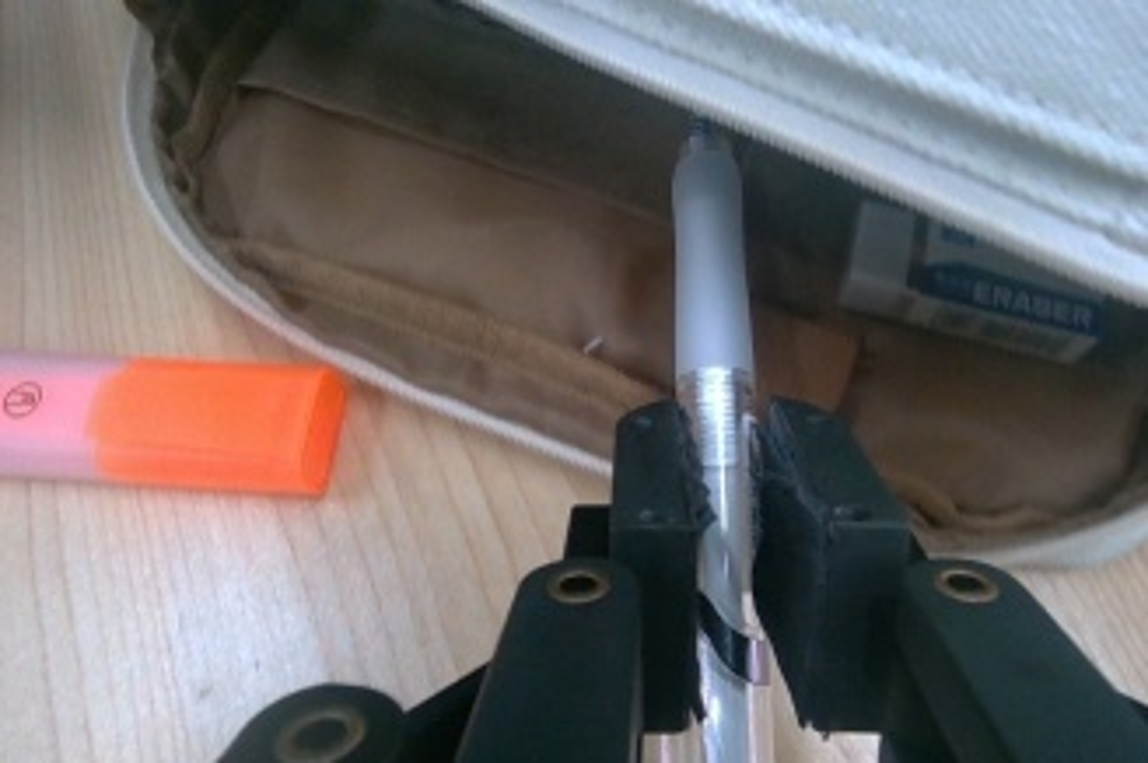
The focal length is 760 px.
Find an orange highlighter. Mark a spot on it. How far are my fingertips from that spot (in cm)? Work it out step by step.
Where the fingertips would meet: pixel (717, 463), depth ≈ 11.2 cm
Orange highlighter: pixel (134, 421), depth ≈ 13.7 cm
Ahead = object depth - fingertip depth = 13.7 - 11.2 = 2.5 cm
Right of the fingertips ≈ -10.3 cm
Down from the fingertips ≈ -0.6 cm
Total distance = √(ahead² + right² + down²) = √(2.5² + (-10.3)² + (-0.6)²) = 10.6 cm
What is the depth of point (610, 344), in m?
0.144
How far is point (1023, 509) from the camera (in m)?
0.126
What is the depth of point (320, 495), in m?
0.144
